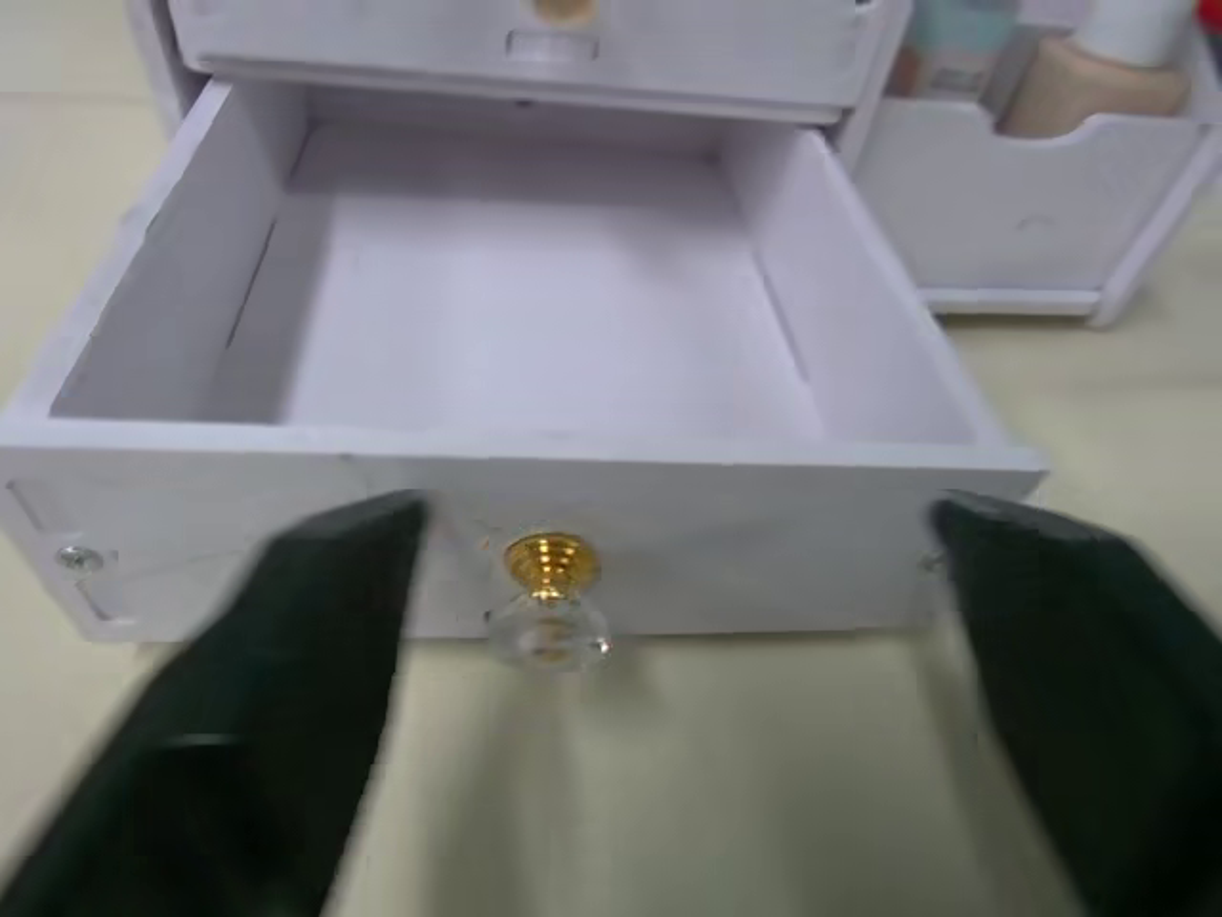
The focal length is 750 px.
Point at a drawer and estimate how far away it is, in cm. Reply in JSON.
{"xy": [638, 333], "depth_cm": 18.7}
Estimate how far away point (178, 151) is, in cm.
14.5
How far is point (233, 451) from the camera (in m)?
0.096
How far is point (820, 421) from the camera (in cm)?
17.1
